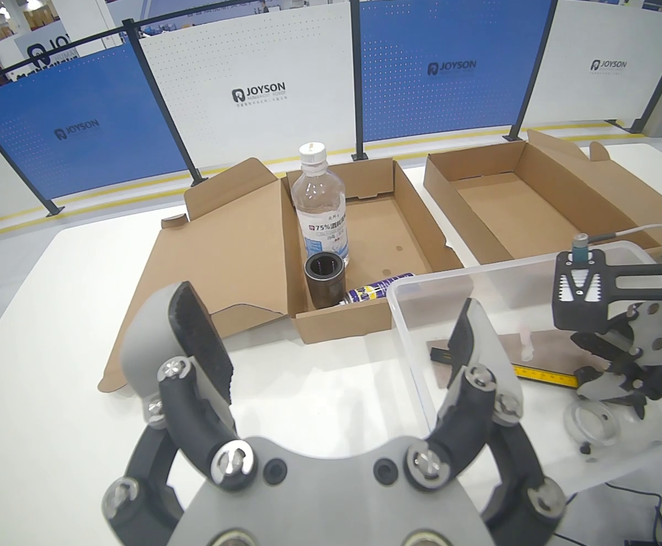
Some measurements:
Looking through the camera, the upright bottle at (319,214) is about 0.326 m away.
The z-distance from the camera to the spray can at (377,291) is 0.329 m.
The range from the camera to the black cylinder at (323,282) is 0.318 m.
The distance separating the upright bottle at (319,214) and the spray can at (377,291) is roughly 0.119 m.
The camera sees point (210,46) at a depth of 1.764 m.
